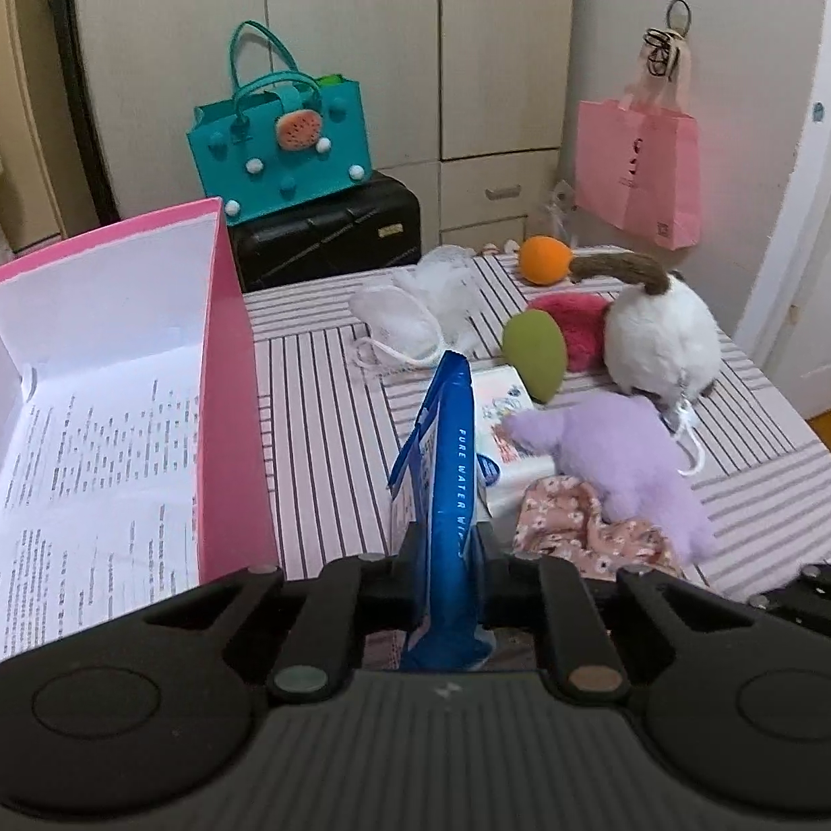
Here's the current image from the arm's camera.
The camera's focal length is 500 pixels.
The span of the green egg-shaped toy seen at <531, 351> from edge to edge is 0.051 m.
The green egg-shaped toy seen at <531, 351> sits 0.298 m from the camera.
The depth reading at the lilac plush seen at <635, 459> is 0.225 m.
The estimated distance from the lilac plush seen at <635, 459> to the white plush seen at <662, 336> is 0.080 m.
